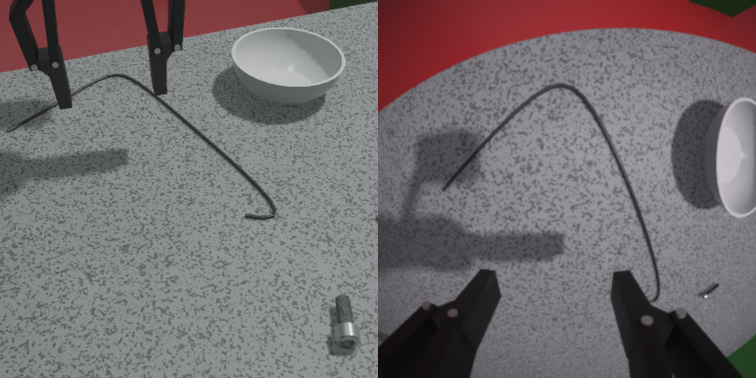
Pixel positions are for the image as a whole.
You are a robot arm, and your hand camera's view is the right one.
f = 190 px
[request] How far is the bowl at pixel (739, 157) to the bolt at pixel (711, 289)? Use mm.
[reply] Approximately 178 mm
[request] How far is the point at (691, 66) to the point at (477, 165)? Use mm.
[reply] Approximately 212 mm
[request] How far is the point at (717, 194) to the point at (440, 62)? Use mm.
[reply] Approximately 1147 mm
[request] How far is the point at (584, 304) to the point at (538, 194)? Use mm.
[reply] Approximately 128 mm
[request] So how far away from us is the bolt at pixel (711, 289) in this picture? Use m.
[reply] Approximately 0.182 m
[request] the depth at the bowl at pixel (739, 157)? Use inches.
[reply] Approximately 5.6 in
